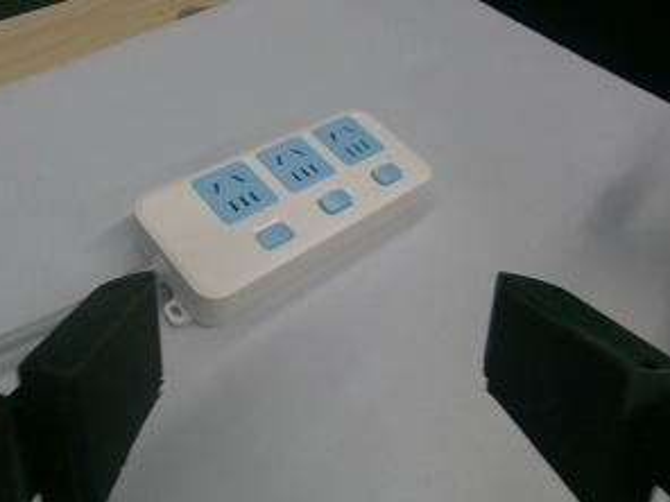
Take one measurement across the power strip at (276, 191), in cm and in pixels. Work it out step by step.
Real size ≈ 7.4 cm
Endpoints: (258, 148), (309, 269)
Size in pixels = √((309 - 258)² + (269 - 148)²) = 131 px
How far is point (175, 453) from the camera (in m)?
0.204
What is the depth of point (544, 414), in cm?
8.2
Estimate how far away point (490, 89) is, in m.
0.403
